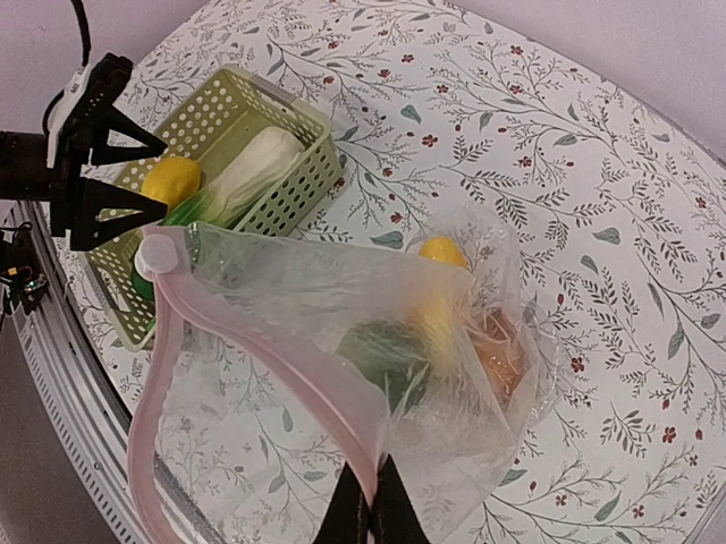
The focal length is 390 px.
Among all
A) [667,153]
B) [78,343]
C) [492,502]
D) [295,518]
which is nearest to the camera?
[492,502]

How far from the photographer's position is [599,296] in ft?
1.05

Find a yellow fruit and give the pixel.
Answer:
[438, 256]

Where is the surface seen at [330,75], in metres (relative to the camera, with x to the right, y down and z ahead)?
(-0.046, -0.259, 0.469)

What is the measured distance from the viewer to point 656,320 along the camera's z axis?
0.30 metres

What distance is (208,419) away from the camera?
0.37 meters

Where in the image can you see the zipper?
(297, 383)

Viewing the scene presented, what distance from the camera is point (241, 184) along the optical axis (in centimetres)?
35.4

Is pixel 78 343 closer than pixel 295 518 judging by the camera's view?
No

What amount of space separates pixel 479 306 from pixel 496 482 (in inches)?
6.23

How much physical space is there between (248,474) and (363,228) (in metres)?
0.28

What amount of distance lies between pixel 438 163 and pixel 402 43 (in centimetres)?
20.9

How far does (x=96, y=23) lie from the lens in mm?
517

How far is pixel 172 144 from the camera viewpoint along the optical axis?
1.399ft

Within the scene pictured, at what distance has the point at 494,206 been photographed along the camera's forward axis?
1.213ft

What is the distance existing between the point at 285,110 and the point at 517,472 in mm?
424

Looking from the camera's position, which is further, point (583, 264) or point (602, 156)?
point (602, 156)

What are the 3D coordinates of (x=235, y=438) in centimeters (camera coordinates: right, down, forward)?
(-13.2, 17.2, 35.5)

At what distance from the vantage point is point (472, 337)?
0.29 metres
